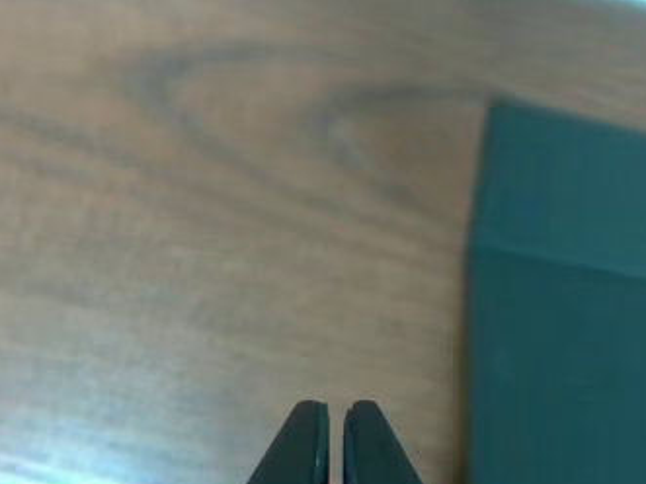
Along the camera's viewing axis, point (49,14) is 12 inches out.
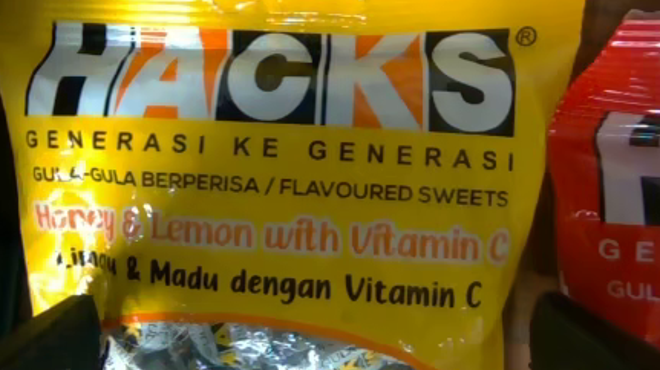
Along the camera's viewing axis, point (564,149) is 3 inches out.
